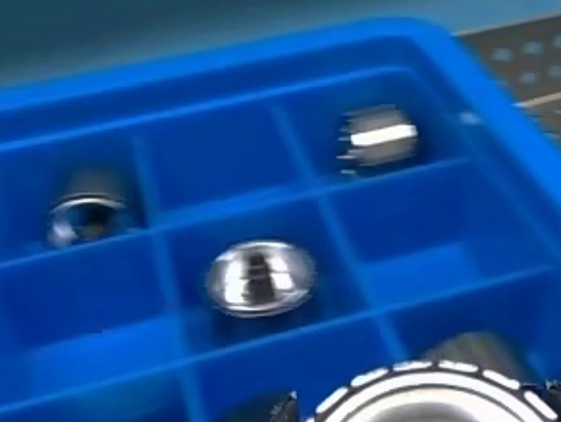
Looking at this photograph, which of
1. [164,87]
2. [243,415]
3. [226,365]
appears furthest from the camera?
[164,87]

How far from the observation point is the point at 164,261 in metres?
0.234

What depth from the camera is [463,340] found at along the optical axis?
7.46 inches

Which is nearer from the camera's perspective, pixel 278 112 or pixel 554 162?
pixel 554 162

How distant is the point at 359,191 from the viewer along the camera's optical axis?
0.243 meters

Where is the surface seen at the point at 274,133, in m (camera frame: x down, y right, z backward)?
(-0.027, -0.001, -0.284)

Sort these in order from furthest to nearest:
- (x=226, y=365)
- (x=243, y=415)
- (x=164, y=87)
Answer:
(x=164, y=87), (x=226, y=365), (x=243, y=415)

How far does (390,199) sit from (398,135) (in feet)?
0.100

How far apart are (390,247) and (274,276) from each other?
0.167 feet

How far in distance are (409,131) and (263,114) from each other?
0.053 meters

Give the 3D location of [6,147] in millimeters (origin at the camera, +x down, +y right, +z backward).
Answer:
(-20, -91, -267)

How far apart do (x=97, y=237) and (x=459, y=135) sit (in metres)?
0.124

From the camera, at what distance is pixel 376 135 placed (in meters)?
0.267

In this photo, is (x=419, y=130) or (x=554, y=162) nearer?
(x=554, y=162)

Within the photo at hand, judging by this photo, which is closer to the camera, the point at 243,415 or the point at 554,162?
the point at 243,415

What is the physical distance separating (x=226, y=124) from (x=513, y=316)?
4.98 inches

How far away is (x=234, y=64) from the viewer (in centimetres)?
27.6

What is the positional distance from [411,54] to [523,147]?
0.076 metres

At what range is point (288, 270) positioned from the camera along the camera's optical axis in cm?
22.7

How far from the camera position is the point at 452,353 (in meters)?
0.186

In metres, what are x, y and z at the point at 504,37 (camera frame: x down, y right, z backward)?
(-0.076, 0.099, -0.337)

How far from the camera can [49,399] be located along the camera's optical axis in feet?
0.617

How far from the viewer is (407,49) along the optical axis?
11.01 inches
